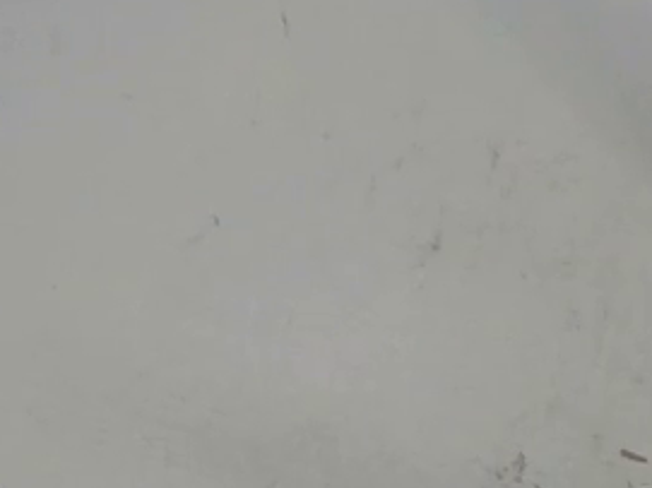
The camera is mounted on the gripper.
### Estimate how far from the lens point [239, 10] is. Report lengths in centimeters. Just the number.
51.4

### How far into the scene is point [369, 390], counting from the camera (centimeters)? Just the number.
42.4

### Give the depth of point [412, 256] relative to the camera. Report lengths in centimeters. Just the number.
46.0

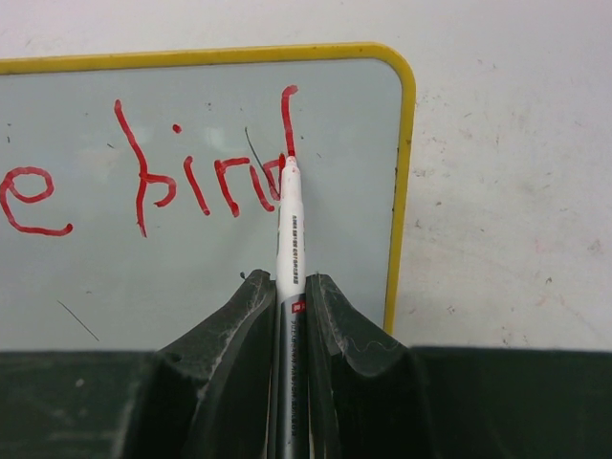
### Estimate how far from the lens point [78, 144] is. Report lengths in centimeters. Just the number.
18.0

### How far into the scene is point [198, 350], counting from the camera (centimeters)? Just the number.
7.6

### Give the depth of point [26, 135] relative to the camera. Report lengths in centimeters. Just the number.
17.8

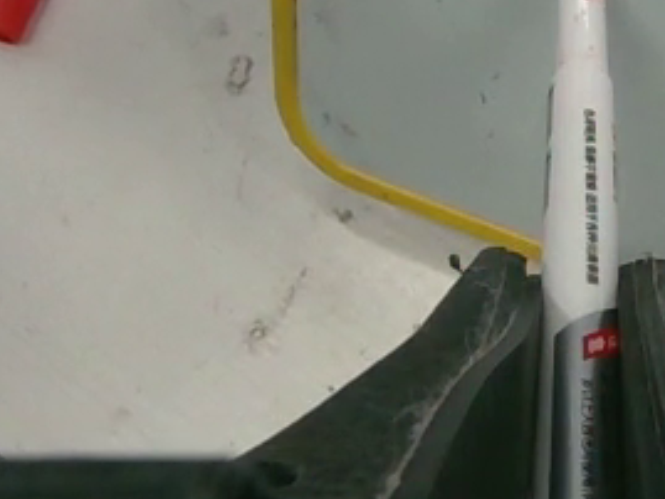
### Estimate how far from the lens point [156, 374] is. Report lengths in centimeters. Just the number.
28.4

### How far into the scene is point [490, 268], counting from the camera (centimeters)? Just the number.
13.3

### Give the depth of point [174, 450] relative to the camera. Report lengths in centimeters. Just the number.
27.7

